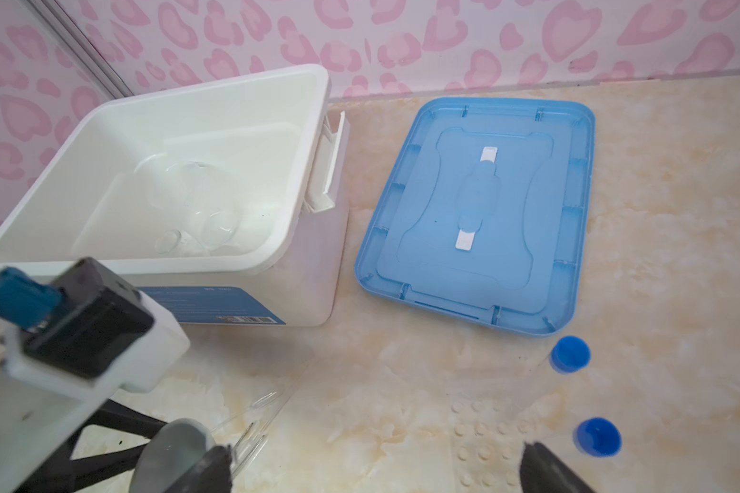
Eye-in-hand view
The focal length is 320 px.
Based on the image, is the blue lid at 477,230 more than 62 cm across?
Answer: No.
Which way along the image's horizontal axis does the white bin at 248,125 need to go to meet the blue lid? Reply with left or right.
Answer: Right.
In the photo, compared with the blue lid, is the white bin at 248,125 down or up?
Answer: Up.
